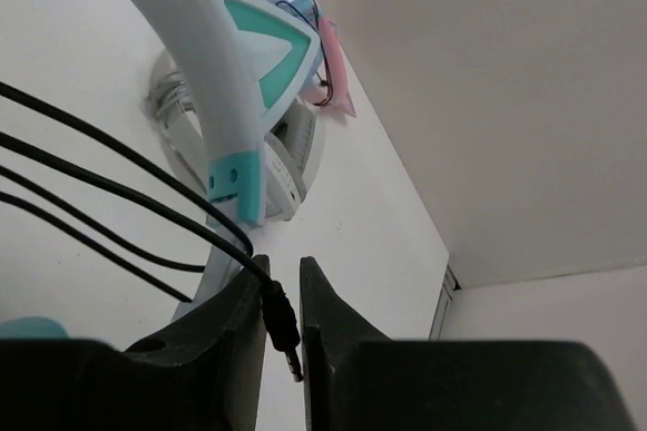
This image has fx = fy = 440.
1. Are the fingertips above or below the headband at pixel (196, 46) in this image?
below
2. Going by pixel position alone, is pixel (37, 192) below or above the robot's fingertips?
above
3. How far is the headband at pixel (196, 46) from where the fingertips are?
roughly 7.6 centimeters
